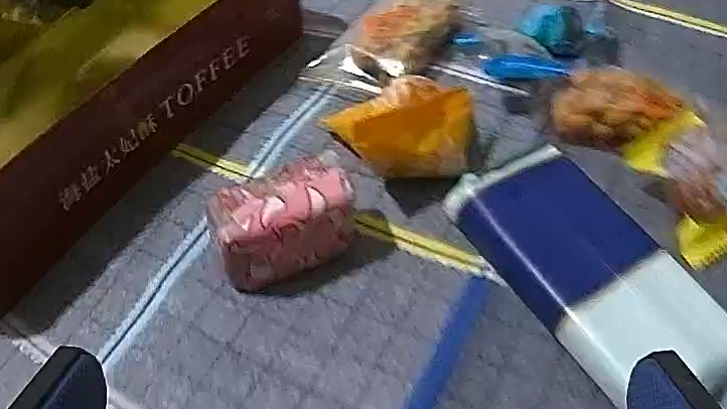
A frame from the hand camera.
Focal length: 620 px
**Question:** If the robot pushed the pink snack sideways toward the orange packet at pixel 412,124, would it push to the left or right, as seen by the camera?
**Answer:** Right.

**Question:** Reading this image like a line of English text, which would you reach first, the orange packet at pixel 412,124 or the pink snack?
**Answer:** The pink snack.

